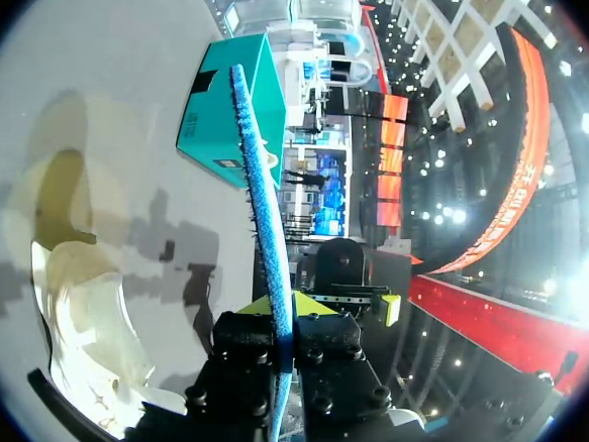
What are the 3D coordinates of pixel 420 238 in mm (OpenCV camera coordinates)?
(3619, 529, 5370)

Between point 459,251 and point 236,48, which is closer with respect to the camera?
point 236,48

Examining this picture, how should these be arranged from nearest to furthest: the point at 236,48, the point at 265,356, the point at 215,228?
the point at 265,356, the point at 236,48, the point at 215,228

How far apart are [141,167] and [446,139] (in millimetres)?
6543

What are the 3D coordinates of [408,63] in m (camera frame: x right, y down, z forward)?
(3.853, -5.322, 4.968)

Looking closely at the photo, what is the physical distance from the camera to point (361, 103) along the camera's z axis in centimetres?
578.5

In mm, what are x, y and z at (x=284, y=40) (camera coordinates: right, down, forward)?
(-277, -4562, 3992)

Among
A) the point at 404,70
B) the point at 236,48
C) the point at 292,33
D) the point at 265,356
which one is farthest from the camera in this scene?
the point at 404,70

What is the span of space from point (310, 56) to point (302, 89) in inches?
38.93

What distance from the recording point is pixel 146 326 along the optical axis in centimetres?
26.6

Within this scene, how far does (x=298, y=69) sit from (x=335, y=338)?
18.697 feet

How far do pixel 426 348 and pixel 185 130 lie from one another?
21.356 feet

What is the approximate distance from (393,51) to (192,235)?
815.9 centimetres

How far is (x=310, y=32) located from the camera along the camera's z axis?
12.560 feet

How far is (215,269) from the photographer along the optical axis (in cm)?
55.6

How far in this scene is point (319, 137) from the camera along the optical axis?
243.26 inches

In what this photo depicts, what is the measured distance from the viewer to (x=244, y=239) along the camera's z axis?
805 millimetres

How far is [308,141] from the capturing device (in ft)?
20.335

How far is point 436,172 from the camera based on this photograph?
4957mm

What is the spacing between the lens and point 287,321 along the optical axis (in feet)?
0.230

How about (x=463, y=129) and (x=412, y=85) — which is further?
(x=412, y=85)

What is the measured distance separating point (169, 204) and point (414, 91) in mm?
7825

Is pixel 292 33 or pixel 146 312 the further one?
pixel 292 33
